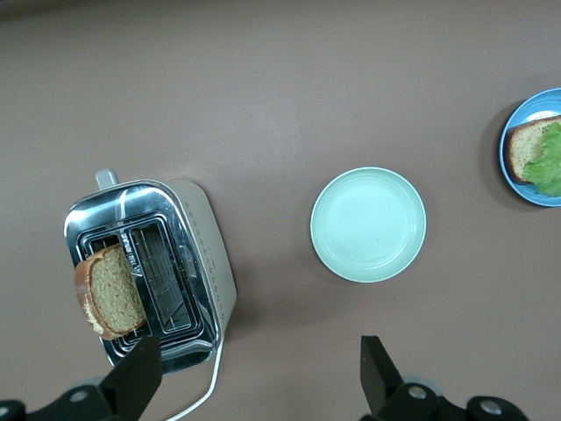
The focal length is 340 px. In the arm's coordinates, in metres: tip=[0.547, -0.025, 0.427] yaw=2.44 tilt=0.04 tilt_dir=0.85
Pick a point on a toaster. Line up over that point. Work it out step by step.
Toaster: pixel (162, 223)
Where the gripper would land: (277, 219)
Error right in the picture ~ -0.136 m
Error up in the picture ~ 0.024 m
Picture right, in the arm's axes = (cos(yaw), sin(yaw)) = (cos(2.44), sin(2.44)) = (-0.764, 0.645)
Picture up, in the arm's axes = (-sin(yaw), cos(yaw)) = (-0.645, -0.764)
Move = error right * picture right + error up * picture up = -0.136 * (-0.764, 0.645) + 0.024 * (-0.645, -0.764) = (0.088, -0.106) m
Goal = tip + move = (0.547, -0.025) + (0.088, -0.106) = (0.635, -0.131) m
Distance to move = sqrt(0.088**2 + (-0.106)**2) = 0.138 m
Lined up before the move (within 0.02 m)? 0.138 >= 0.02, so no
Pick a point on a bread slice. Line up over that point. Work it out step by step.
Bread slice: pixel (110, 302)
Where the gripper would land: (277, 219)
Error right in the picture ~ -0.194 m
Error up in the picture ~ -0.065 m
Picture right, in the arm's axes = (cos(yaw), sin(yaw)) = (cos(2.44), sin(2.44)) = (-0.764, 0.645)
Picture up, in the arm's axes = (-sin(yaw), cos(yaw)) = (-0.645, -0.764)
Move = error right * picture right + error up * picture up = -0.194 * (-0.764, 0.645) + (-0.065) * (-0.645, -0.764) = (0.190, -0.075) m
Goal = tip + move = (0.547, -0.025) + (0.190, -0.075) = (0.737, -0.100) m
Distance to move = sqrt(0.190**2 + (-0.075)**2) = 0.204 m
Lined up before the move (within 0.02 m)? 0.204 >= 0.02, so no
